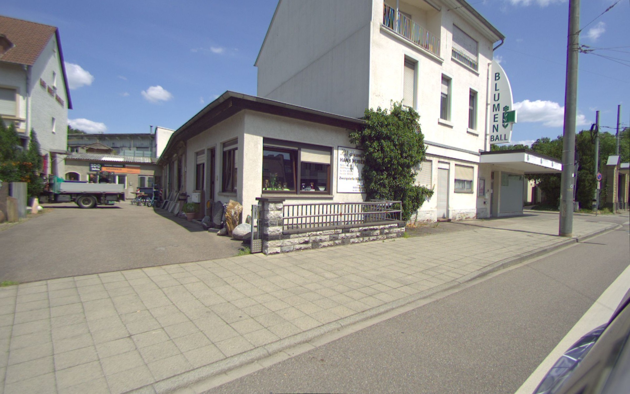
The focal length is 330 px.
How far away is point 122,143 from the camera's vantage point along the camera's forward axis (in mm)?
39615

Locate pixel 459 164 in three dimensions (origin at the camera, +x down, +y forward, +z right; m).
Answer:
(-1.38, 16.31, 7.46)

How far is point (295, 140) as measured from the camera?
378 inches

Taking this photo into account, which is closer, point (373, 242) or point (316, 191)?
point (373, 242)

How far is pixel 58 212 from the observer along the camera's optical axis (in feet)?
42.1

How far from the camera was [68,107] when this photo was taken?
2974 cm

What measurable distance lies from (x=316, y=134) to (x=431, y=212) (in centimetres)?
736

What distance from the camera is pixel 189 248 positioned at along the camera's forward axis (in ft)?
22.5

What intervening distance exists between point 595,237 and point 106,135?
149 feet

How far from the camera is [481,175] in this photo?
17941mm

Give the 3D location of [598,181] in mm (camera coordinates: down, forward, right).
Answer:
(-1018, 28761, 25441)

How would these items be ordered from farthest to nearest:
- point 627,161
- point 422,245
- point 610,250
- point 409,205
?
point 627,161 > point 409,205 > point 610,250 > point 422,245

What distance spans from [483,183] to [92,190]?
20.7m

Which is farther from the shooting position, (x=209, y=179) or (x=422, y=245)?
(x=209, y=179)

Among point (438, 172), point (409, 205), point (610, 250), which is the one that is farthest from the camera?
point (438, 172)

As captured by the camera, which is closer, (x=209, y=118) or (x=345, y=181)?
(x=209, y=118)

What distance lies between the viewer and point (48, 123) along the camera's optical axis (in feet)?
78.1

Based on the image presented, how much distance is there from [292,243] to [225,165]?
4.46 meters

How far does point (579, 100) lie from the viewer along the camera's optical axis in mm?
11957

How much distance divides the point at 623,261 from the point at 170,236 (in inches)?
426

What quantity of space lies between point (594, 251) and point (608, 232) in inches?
296

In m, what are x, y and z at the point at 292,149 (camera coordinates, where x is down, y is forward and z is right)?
(-1.26, 9.80, -0.56)

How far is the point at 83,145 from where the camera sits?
35.5 meters
